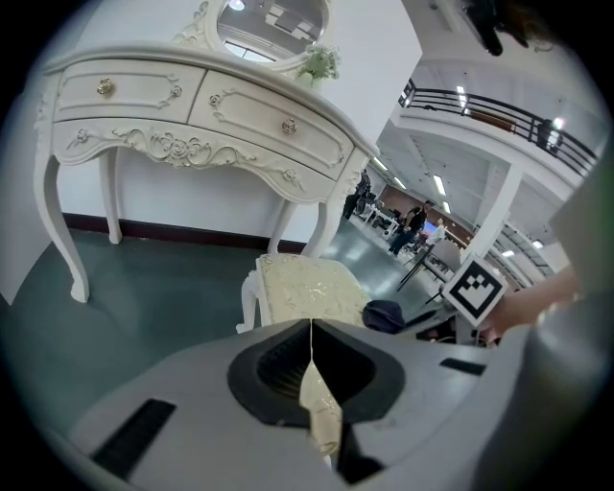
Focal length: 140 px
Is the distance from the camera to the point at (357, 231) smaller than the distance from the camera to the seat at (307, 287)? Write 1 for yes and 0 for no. 0
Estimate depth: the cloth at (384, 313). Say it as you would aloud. Twenty-three centimetres.
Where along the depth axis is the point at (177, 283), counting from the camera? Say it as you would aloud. Fifty-two centimetres.
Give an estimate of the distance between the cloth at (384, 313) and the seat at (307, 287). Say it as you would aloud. Fifteen centimetres.
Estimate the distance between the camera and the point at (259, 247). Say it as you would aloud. Ninety-seven centimetres.
